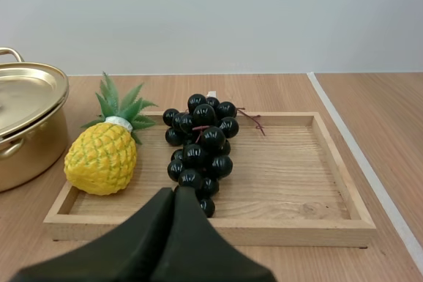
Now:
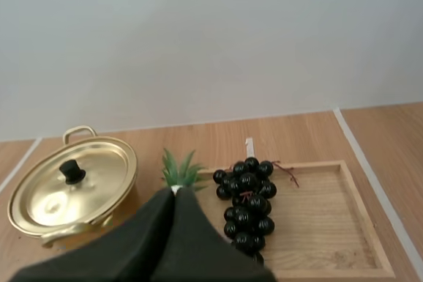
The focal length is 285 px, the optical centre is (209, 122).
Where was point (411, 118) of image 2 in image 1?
[387, 85]
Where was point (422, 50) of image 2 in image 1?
[405, 11]
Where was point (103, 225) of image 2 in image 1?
[5, 153]
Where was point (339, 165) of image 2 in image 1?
[312, 117]
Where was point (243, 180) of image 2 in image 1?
[198, 112]
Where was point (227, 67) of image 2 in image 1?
[194, 5]
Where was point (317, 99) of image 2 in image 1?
[290, 58]
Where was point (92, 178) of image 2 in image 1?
[2, 100]
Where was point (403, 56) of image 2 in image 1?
[386, 15]
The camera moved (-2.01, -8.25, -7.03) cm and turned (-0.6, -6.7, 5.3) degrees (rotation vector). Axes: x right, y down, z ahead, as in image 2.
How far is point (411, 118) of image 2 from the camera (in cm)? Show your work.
In image 1: (387, 85)
Lens distortion: small
Corrected for the turn = (387, 85) rotated by (0.6, 6.7, -5.3) degrees = (433, 59)
Disparity in y = 59 − 118 = -59 px
Pixels from centre = 59 − 122 = -63 px
Depth = (focal length × move down − pixels from centre × move ahead) / disparity = (285 × (-8.25) − (-63) × (-7.03)) / (-59) = (-2351.25 − 442.89) / (-59) = -2794.14 / (-59) = 47.4 cm
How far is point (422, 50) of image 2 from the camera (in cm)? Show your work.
In image 1: (405, 11)
Lens distortion: small
Corrected for the turn = (405, 11) rotated by (0.6, 6.7, -5.3) degrees = (447, -24)
Disparity in y = -24 − 50 = -74 px
Pixels from centre = -24 − 122 = -146 px
Depth = (focal length × move down − pixels from centre × move ahead) / disparity = (285 × (-8.25) − (-146) × (-7.03)) / (-74) = (-2351.25 − 1026.38) / (-74) = -3377.63 / (-74) = 45.6 cm
